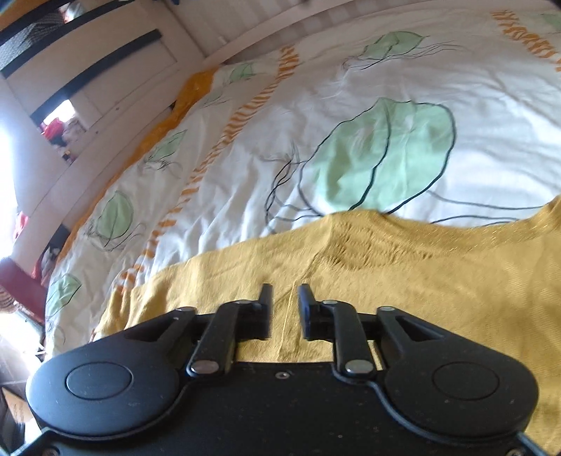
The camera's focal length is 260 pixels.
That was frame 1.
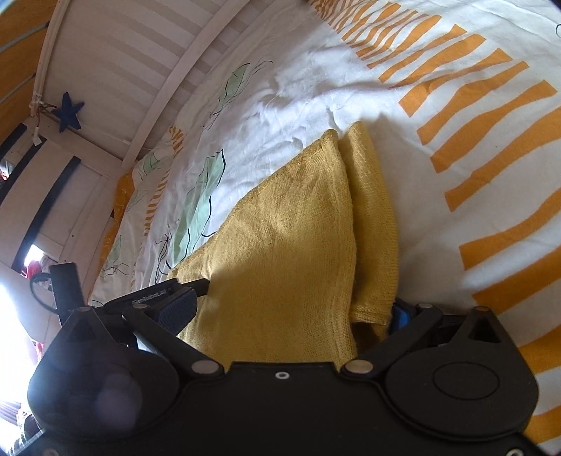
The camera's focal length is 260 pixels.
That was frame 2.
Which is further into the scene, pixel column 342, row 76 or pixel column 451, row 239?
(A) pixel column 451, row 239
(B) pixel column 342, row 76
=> B
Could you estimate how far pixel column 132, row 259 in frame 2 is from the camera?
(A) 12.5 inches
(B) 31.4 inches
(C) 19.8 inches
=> B
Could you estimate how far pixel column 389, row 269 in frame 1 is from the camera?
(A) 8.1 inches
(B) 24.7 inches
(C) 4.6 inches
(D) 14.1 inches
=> A
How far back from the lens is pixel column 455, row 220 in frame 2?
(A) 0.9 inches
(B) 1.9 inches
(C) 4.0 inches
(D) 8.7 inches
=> C
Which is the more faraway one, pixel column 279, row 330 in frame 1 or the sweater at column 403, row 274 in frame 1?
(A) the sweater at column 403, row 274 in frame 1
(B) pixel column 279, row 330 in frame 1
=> B
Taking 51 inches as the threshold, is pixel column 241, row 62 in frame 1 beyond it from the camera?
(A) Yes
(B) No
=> B
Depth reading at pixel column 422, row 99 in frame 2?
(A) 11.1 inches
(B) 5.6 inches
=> B
